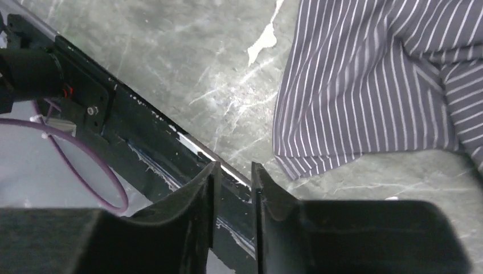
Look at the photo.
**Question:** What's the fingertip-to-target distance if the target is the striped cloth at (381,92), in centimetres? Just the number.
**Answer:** 13.0

